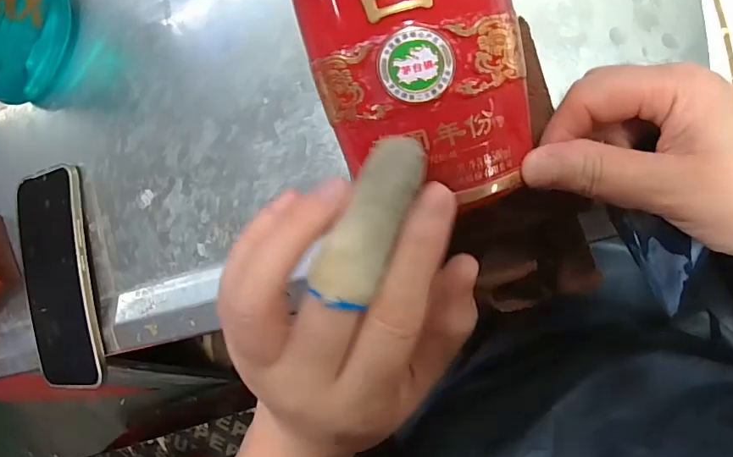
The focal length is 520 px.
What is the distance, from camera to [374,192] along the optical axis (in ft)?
0.55

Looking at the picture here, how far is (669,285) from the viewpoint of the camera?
0.609 ft

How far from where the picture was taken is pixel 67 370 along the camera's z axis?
0.33 metres

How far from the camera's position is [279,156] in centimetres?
30.1

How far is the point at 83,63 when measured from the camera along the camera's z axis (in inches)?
13.08

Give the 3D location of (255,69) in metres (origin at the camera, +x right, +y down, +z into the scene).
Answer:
(-0.070, -0.094, 0.301)

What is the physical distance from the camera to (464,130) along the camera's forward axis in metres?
0.17

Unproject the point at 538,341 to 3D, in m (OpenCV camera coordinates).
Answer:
(0.114, 0.077, 0.332)

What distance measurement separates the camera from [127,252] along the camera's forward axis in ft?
1.09

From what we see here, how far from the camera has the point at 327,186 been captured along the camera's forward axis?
0.17 meters

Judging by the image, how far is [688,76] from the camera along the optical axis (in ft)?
0.53

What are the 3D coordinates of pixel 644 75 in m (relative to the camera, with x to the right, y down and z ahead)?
(0.102, -0.060, 0.171)
